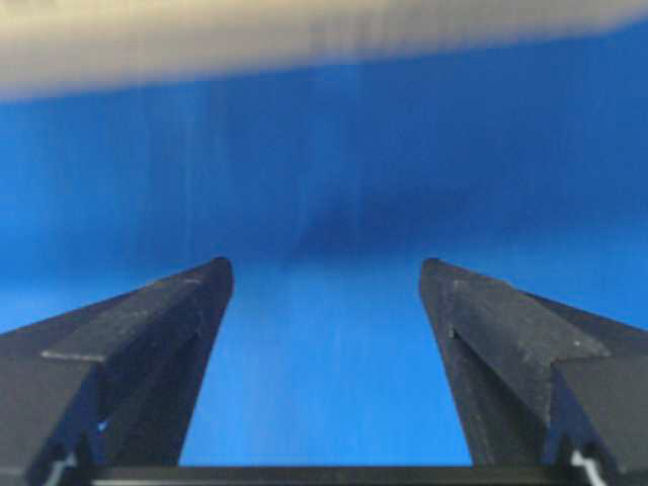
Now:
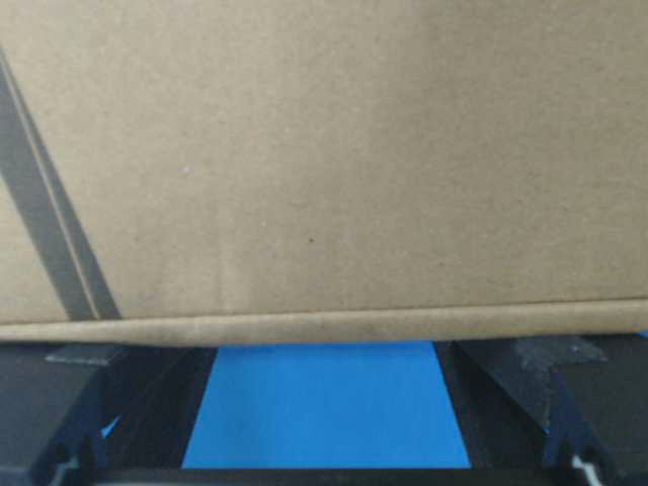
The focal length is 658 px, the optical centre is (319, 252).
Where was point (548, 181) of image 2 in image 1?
out of view
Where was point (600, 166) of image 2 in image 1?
out of view
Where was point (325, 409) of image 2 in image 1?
[270, 298]
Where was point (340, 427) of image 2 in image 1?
[292, 323]
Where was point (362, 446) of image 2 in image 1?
[324, 348]
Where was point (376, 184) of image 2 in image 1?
out of view
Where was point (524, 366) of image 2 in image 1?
on the gripper
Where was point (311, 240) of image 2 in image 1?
out of view
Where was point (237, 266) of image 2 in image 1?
out of view
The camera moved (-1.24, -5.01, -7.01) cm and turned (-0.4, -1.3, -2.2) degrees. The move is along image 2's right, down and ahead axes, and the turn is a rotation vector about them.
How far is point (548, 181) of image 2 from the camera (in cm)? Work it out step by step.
Match in image 1: out of view, so can't triangulate
Depth by eye ~ 8.8 cm
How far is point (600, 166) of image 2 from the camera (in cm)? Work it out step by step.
Match in image 1: out of view, so can't triangulate
Depth by eye ~ 8.7 cm
